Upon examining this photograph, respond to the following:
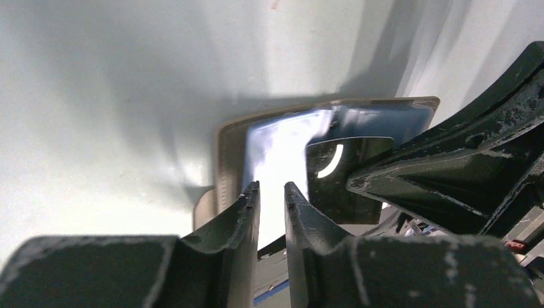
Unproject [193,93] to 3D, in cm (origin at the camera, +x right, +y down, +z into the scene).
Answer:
(-3.4, -2.6, 11.8)

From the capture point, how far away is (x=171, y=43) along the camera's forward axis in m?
0.102

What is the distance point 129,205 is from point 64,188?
0.091 feet

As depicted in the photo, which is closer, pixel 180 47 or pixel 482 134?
pixel 180 47

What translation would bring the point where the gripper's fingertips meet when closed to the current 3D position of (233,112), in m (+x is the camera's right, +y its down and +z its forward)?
(-0.018, -0.039, -0.016)

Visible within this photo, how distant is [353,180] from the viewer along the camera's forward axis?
0.186m

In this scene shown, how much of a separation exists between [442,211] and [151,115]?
6.78 inches

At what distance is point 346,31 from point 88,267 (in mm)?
149

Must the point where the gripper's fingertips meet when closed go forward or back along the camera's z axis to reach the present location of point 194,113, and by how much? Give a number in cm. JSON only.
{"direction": "back", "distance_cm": 2.7}

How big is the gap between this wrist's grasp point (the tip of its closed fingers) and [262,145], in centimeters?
2.4

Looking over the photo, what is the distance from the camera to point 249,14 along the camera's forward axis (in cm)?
11.2

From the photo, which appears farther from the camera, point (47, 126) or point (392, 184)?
point (392, 184)

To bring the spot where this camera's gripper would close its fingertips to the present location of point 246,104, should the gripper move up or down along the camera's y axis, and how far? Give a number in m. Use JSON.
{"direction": "up", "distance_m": 0.043}

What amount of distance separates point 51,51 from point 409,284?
11.1cm

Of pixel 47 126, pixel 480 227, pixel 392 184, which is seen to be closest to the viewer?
pixel 47 126

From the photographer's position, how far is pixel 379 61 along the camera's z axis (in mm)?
171

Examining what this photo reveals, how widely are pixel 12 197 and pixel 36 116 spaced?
0.114ft

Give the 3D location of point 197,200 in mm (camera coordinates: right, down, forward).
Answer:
(-42, 25, 152)

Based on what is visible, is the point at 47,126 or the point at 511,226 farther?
the point at 511,226

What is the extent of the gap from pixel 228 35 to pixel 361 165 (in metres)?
0.121

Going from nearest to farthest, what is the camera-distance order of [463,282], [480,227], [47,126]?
[463,282]
[47,126]
[480,227]

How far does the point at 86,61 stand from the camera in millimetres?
91

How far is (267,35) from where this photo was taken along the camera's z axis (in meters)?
0.121

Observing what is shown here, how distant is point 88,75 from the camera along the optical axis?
0.094 meters

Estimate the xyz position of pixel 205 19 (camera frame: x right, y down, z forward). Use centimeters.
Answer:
(-2.6, -5.1, 10.4)

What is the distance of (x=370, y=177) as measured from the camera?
0.179 m

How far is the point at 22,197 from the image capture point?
0.338ft
